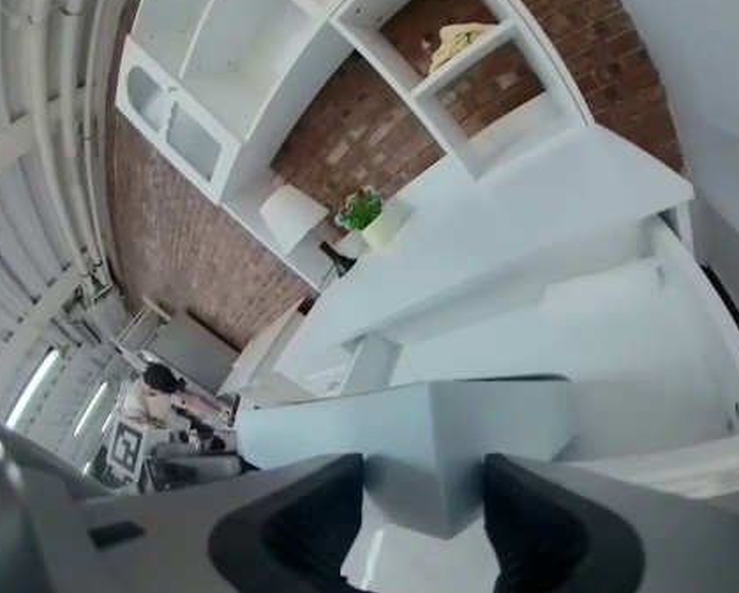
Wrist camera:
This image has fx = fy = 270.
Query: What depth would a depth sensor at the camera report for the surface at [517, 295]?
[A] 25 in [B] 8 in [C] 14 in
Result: C
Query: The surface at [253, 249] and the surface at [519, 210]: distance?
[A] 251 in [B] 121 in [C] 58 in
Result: C
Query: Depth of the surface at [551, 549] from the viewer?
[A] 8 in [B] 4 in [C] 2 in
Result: C
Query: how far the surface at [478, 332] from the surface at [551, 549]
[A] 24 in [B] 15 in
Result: B
